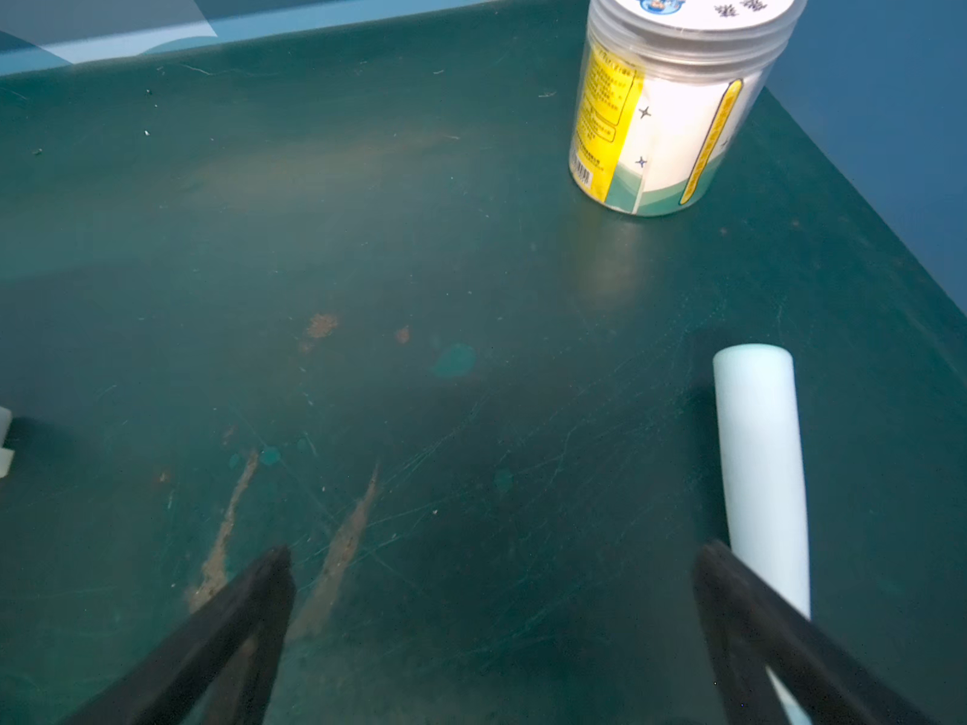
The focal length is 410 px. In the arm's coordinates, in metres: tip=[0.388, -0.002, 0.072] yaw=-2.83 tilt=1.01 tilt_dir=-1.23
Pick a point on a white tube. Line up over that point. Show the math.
White tube: pixel (764, 481)
Going straight down, the gripper lands at: (484, 582)
Offset right in the image ≈ 0.098 m
Offset up in the image ≈ 0.027 m
Image right, in the arm's axes = (cos(yaw), sin(yaw)) = (cos(-2.83), sin(-2.83)) = (-0.952, -0.307)
Image up, in the arm's axes = (-sin(yaw), cos(yaw)) = (0.307, -0.952)
Move = offset right * image right + offset up * image up = 0.098 * (-0.952, -0.307) + 0.027 * (0.307, -0.952) = (-0.085, -0.056) m
Goal = tip + move = (0.388, -0.002) + (-0.085, -0.056) = (0.303, -0.058) m
Distance to move = sqrt((-0.085)^2 + (-0.056)^2) = 0.102 m
Already lined up (within 0.02 m)? 0.102 >= 0.02, so no
